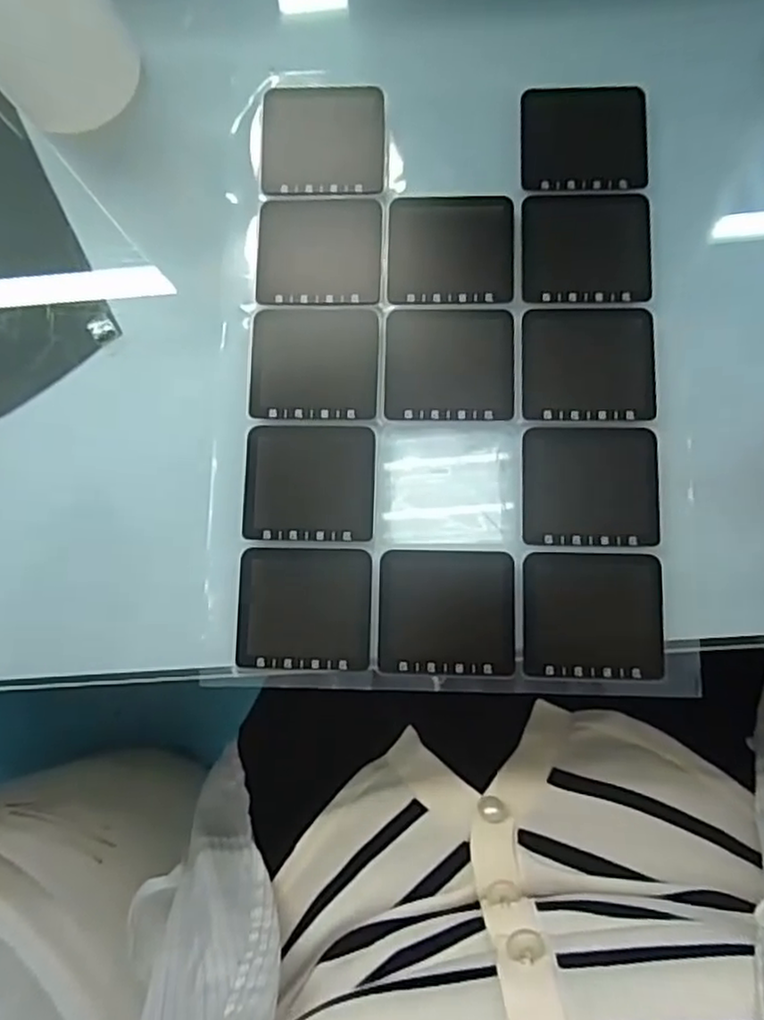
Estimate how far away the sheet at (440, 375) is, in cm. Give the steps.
Edges: (532, 89), (528, 684)
Actual span ≈ 25.8 cm
Apparent span = √((532 - 528)² + (684 - 89)²) = 595 px
Focal length ≈ 680 px
Distance = focal length × actual span / apparent span = 680 × 25.8 / 595 = 29.5 cm
